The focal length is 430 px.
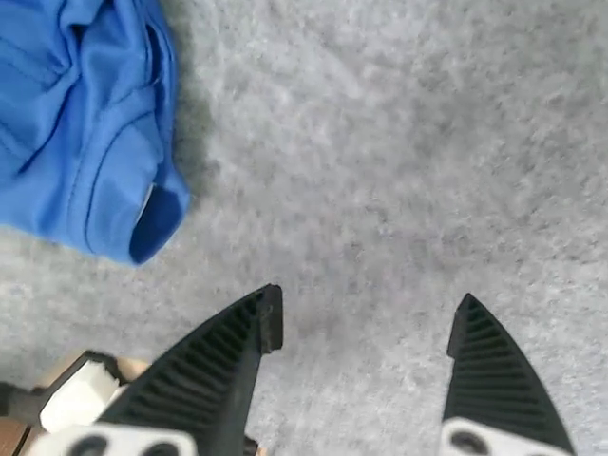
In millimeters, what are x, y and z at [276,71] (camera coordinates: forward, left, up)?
(154, 13, 56)

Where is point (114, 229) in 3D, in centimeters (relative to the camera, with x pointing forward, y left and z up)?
(15.8, 7.3, 0.0)

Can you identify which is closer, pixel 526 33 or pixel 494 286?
pixel 526 33

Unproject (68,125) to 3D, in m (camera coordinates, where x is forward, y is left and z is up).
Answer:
(0.167, 0.095, 0.040)

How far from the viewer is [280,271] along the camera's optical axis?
0.201 meters

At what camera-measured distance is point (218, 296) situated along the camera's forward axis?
0.214 metres

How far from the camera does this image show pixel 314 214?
18.4cm

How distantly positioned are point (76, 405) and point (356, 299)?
174 millimetres

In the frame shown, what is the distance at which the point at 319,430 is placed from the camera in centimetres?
26.2

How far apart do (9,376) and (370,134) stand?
0.266 metres

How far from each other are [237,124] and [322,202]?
1.84 inches

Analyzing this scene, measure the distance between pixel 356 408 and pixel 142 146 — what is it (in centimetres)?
18.5

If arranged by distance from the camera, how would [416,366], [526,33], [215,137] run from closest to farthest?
[526,33] → [215,137] → [416,366]

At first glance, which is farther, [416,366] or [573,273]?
[416,366]

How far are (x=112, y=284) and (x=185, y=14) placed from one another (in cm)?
13.5

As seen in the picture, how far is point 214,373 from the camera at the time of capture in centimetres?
9.3

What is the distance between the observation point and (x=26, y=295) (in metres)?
0.227

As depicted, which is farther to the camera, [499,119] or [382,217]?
[382,217]

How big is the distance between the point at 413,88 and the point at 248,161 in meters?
0.069

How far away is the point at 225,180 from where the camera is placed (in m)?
0.179

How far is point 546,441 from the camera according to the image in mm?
75

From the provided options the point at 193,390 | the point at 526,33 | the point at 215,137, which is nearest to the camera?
the point at 193,390

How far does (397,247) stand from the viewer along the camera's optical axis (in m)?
0.188
